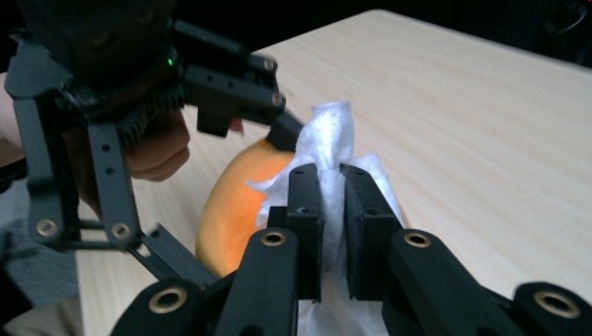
Operator: What's the extra depth of the surface at (87, 93) beyond the surface at (256, 258)?
A) 65 mm
B) 182 mm
C) 109 mm
Robot: A)
Operator: Given the surface at (373, 237) and the surface at (73, 14), return the one farther from the camera.
A) the surface at (373, 237)
B) the surface at (73, 14)
Robot: B)
Operator: For this image, is the camera closer to the surface at (453, 163) or not, when compared with the surface at (141, 160)?
A) No
B) Yes
Robot: A)
Operator: depth of the surface at (562, 124)
A) 563 mm
B) 185 mm
C) 982 mm
D) 323 mm
Robot: D)
